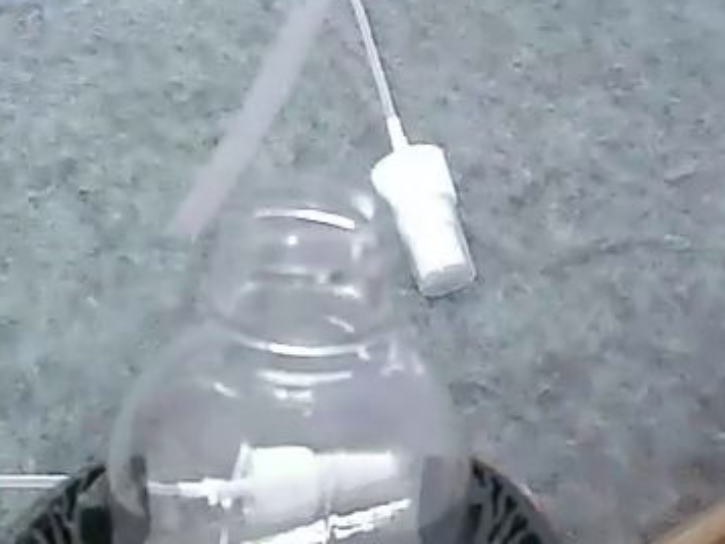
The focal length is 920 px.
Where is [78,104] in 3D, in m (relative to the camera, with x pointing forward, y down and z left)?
(0.294, -0.053, 0.091)

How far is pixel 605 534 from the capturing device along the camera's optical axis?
24.8cm

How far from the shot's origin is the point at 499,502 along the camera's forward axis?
0.123m

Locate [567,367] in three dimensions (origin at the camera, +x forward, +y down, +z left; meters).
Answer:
(0.273, 0.028, -0.061)

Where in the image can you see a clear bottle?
(288, 353)

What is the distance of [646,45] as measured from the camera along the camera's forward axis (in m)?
0.348

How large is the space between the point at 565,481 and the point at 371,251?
0.087m

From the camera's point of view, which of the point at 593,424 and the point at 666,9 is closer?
the point at 593,424

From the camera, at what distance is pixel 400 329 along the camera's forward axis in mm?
269

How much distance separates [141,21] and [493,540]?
0.250m

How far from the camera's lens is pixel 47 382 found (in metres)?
0.245

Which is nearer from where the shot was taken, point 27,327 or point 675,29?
point 27,327

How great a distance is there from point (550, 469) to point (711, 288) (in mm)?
87

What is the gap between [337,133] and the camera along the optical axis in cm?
30.5

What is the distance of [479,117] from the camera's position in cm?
31.8

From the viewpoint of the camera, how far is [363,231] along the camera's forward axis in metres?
0.282

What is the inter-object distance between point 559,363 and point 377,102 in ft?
0.352
